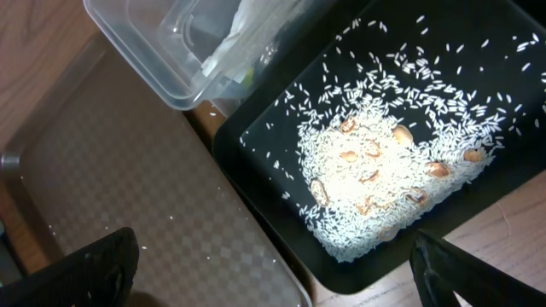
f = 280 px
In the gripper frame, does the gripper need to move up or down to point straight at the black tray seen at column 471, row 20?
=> up
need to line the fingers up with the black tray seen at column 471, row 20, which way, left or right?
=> right
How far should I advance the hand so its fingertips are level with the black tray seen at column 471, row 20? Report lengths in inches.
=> 6.7
